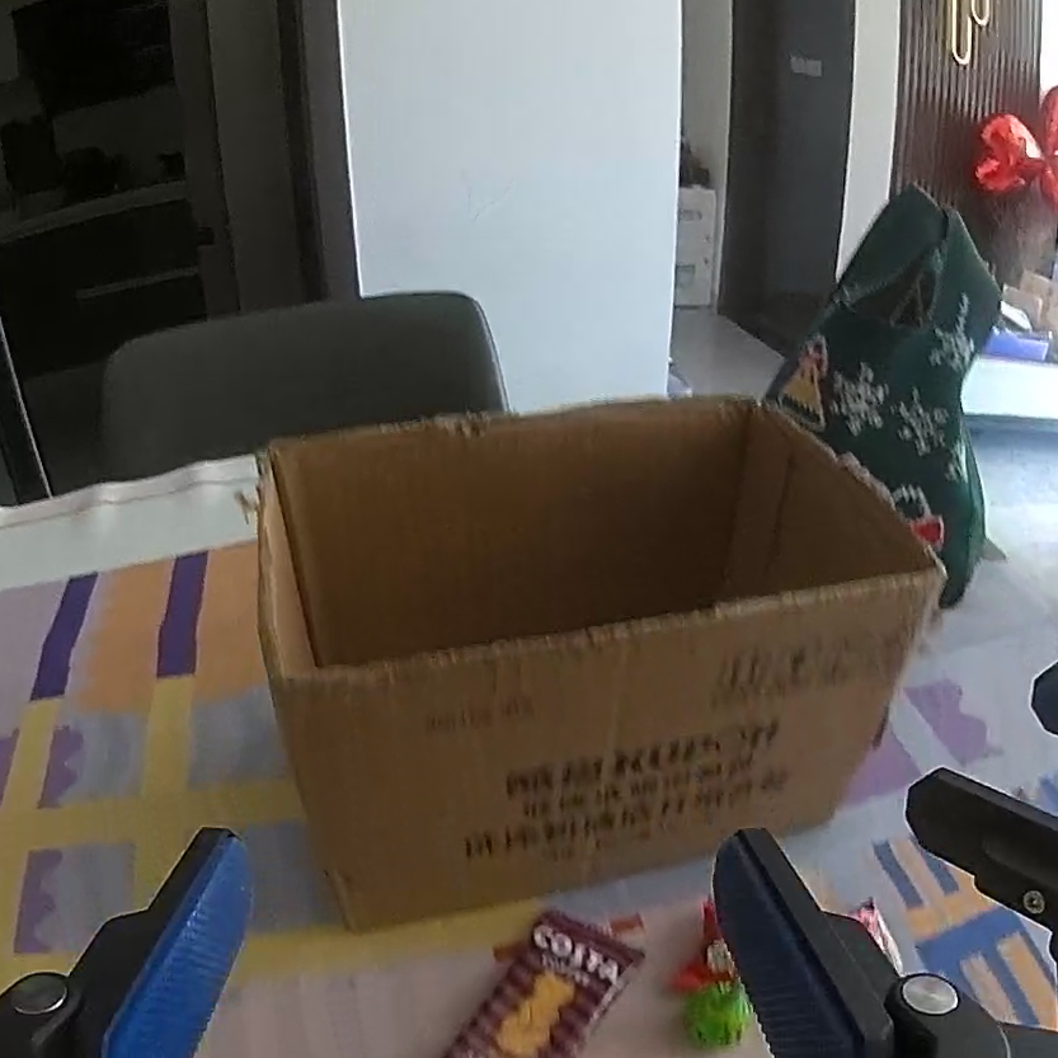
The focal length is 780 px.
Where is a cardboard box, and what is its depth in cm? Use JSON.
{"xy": [572, 647], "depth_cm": 21.9}
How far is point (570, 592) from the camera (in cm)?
39.3
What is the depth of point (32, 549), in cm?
55.6
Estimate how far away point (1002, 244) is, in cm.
198.2
